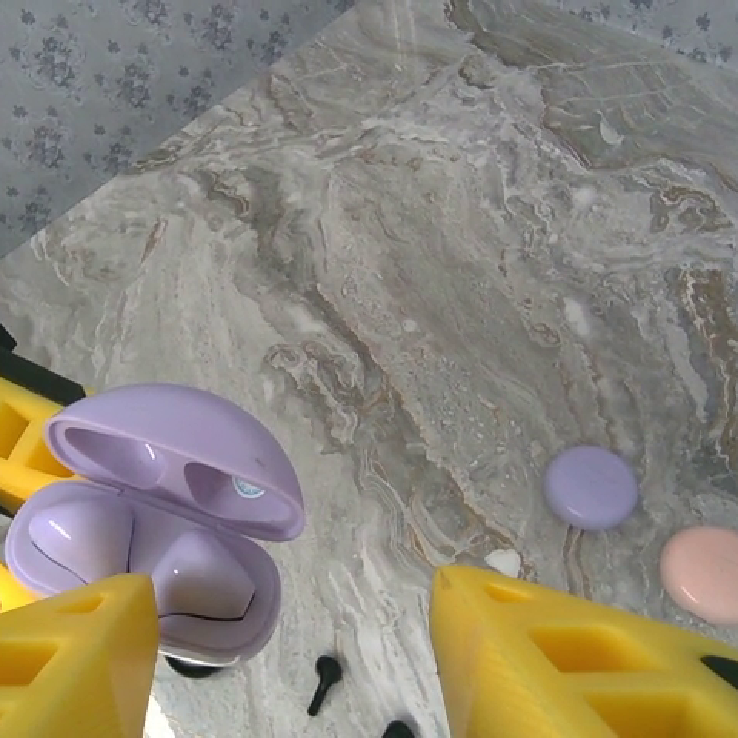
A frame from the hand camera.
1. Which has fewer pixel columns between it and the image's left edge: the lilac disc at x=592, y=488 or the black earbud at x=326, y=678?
the black earbud
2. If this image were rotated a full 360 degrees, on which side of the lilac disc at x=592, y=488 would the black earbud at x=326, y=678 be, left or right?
left
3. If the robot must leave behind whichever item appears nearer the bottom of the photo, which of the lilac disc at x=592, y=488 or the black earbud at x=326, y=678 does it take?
the lilac disc
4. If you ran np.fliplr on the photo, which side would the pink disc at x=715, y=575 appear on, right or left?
left
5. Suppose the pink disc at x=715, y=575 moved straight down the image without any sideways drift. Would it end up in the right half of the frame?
yes
